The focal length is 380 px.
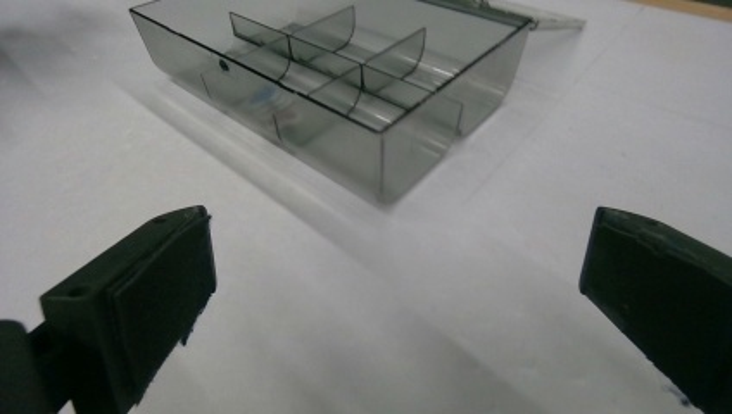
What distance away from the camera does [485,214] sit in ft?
0.525

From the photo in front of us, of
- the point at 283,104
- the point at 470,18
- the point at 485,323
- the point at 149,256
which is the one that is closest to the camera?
the point at 149,256

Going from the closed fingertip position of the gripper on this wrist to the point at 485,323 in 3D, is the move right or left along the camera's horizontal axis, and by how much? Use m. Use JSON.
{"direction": "right", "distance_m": 0.032}

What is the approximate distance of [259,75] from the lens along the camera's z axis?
0.507 feet

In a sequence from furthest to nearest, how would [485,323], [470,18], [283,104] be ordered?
[470,18]
[283,104]
[485,323]

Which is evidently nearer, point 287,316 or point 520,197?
point 287,316

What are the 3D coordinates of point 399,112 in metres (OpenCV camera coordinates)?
(0.018, -0.050, 0.201)

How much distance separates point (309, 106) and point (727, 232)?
17.5cm

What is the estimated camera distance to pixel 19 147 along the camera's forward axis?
200 millimetres

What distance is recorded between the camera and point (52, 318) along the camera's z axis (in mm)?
52

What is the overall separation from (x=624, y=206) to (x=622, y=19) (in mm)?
210

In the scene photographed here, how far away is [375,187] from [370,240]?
0.022 meters

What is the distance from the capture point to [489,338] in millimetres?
124

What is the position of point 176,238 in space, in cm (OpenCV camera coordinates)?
(-3.6, 0.6, 7.1)

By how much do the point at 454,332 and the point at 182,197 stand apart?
13.1 cm

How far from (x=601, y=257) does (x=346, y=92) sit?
0.528 ft

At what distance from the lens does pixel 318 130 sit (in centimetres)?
14.8

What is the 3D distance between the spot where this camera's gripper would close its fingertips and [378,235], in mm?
42

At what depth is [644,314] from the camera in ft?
0.234

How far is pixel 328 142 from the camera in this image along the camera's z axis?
149 millimetres

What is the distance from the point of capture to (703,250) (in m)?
0.065

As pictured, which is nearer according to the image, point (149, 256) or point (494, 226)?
point (149, 256)

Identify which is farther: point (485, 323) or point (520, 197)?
point (520, 197)

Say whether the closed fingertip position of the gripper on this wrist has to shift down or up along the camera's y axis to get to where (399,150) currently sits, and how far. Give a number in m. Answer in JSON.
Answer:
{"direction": "up", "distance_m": 0.028}

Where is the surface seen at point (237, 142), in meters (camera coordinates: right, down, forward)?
(-0.067, -0.034, 0.197)

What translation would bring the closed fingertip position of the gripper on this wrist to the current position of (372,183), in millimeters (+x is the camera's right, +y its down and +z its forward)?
(-6, -16, 35)

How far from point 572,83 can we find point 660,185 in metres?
0.089
